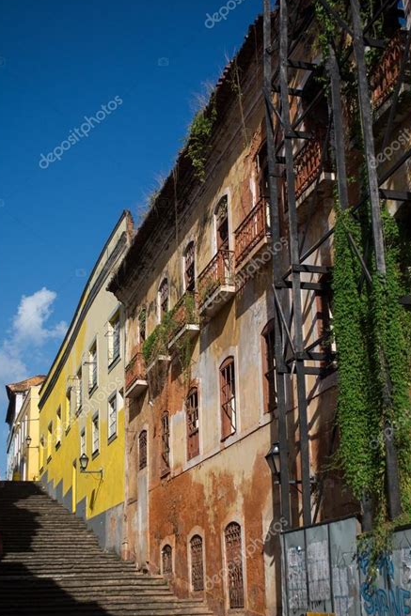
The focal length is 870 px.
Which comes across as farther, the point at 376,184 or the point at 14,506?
the point at 14,506

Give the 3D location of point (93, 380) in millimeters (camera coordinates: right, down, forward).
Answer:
(-3834, 2497, 29928)

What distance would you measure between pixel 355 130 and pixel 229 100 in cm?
531

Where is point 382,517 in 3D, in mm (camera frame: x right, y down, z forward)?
(2057, 2445, 10143)

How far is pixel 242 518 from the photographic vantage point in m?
15.4

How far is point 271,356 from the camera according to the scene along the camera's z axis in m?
14.9

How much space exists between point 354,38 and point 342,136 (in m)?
1.31

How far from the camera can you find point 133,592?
18756mm

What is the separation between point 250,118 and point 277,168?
2292mm

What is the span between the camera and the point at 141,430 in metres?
23.3

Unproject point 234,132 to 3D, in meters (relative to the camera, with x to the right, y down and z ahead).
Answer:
(0.58, -3.49, 17.39)

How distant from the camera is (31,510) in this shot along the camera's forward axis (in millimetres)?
29641

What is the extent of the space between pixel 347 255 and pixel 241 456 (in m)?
5.67

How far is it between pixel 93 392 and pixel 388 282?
2008 cm

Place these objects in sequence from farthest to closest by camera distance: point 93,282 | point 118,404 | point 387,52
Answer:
point 93,282 → point 118,404 → point 387,52

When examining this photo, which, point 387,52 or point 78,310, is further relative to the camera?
point 78,310

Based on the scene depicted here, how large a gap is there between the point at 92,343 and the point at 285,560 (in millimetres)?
19397

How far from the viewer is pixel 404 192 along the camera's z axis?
10.6 metres

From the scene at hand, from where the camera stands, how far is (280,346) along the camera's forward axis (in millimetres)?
13079

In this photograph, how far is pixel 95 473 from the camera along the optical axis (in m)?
28.1

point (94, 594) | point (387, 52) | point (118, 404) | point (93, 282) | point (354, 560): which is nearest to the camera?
point (354, 560)

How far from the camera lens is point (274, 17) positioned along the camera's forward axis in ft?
50.1

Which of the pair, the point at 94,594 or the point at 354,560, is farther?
the point at 94,594
